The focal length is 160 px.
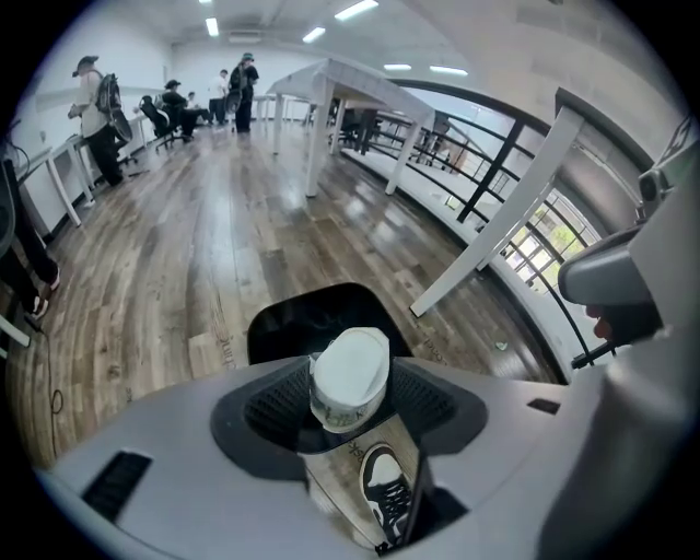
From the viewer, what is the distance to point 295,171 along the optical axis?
3.926 ft

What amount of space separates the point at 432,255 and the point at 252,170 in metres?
1.480

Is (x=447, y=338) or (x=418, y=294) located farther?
(x=418, y=294)

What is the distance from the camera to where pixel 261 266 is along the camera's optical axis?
0.581 meters

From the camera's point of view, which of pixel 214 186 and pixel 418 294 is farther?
pixel 214 186

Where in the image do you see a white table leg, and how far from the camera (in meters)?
[498, 212], 0.285 meters

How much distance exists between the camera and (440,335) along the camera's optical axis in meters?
0.582

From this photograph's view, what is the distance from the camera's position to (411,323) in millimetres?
585

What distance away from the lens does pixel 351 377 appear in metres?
0.082

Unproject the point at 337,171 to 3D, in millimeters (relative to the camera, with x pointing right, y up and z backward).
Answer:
(-135, 983, -1394)

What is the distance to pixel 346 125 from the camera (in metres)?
1.965

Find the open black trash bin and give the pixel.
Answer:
(288, 323)

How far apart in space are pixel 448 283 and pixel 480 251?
0.454 ft

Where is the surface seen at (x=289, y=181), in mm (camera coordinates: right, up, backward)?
(-450, 688, -1058)

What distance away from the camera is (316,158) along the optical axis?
790mm

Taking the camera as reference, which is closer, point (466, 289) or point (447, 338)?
point (447, 338)

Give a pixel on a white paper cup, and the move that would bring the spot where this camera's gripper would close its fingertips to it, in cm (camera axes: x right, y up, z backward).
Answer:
(350, 372), offset (-0.9, 0.0, 2.6)

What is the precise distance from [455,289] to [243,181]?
1504 millimetres

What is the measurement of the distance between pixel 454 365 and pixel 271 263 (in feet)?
2.597

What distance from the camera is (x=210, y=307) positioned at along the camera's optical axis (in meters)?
0.436
